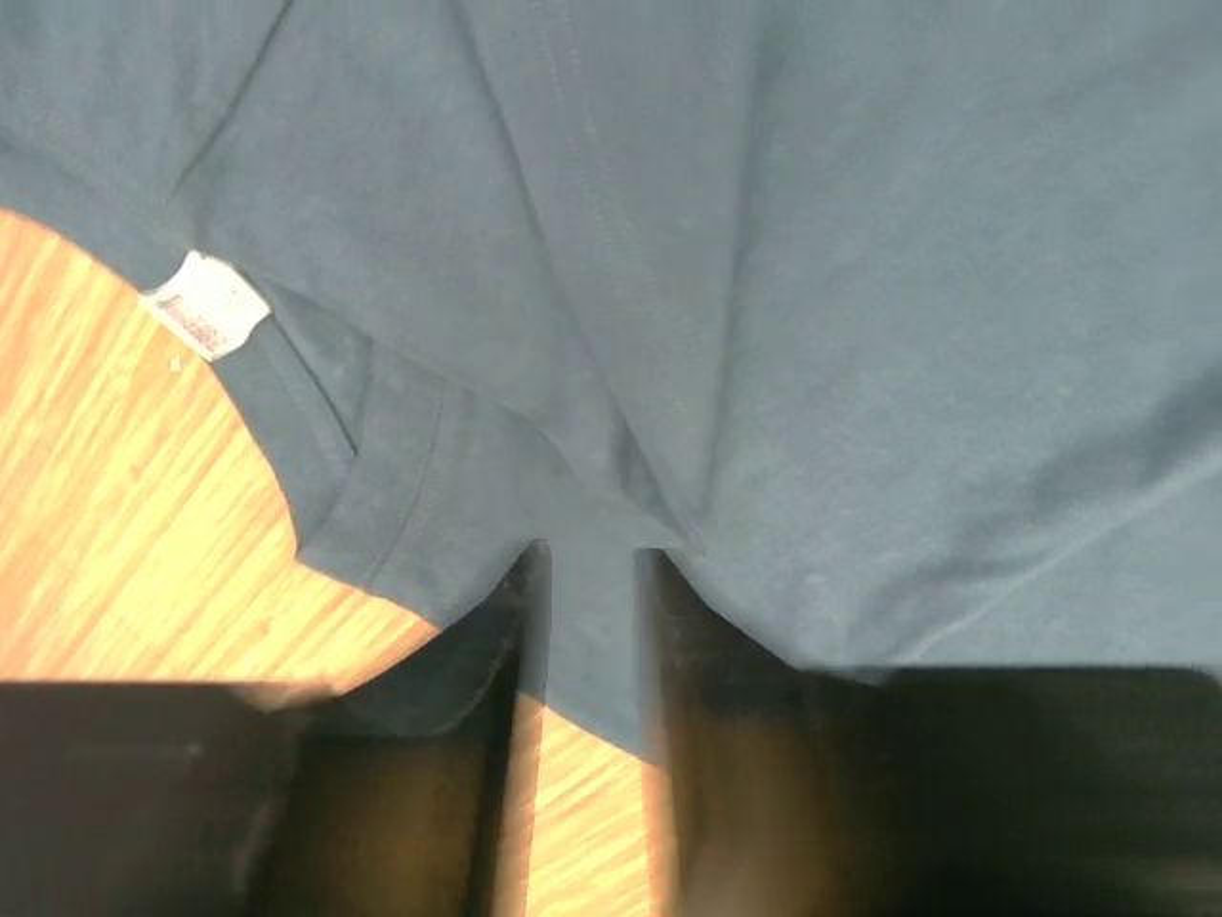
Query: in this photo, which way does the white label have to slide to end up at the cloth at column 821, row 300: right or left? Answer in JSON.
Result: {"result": "right"}
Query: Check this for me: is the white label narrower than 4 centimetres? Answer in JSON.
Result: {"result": true}
